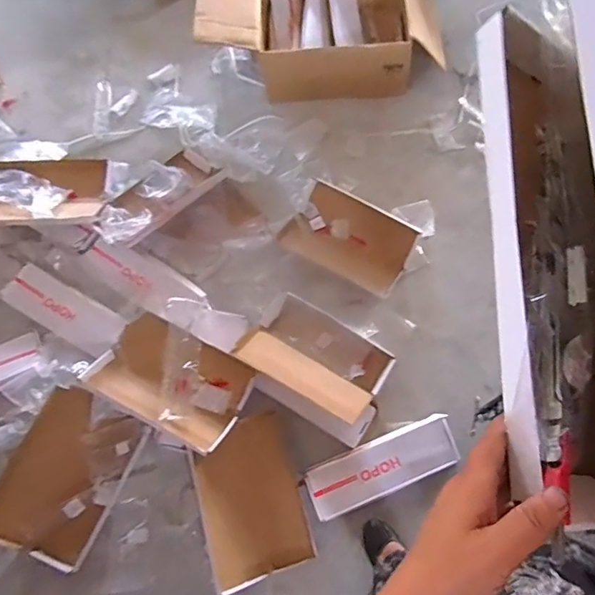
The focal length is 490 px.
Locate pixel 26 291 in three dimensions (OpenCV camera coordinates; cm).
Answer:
(-83.0, -1.8, 167.0)

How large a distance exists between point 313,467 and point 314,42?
5.194 ft

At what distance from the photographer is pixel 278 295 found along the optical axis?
5.260ft

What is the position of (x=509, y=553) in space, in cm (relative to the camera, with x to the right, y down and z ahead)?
(11.8, 14.2, 25.5)

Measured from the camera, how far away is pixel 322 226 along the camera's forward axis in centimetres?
172.4

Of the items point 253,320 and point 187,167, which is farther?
point 187,167

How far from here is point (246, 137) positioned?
6.070ft

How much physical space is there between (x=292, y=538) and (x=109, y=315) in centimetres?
84.3

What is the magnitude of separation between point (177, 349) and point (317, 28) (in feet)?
4.554

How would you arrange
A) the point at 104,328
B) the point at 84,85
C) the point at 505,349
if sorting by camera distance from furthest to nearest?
the point at 84,85
the point at 104,328
the point at 505,349

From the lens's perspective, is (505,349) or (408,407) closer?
(505,349)

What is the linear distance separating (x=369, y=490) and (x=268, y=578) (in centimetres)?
34.5

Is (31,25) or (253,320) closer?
(253,320)

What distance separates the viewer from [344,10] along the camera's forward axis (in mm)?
2025

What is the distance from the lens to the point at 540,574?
1.603 feet

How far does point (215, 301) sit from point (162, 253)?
0.281 m

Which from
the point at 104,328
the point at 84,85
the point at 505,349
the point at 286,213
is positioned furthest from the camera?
the point at 84,85

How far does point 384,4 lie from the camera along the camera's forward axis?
6.671 ft

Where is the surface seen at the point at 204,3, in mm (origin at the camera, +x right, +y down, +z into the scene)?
(-318, -1047, 1829)

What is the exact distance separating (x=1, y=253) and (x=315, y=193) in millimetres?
1054

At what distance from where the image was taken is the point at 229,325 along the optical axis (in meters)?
1.531

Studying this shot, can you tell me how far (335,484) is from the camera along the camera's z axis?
1.354m

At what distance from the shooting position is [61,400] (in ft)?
4.940
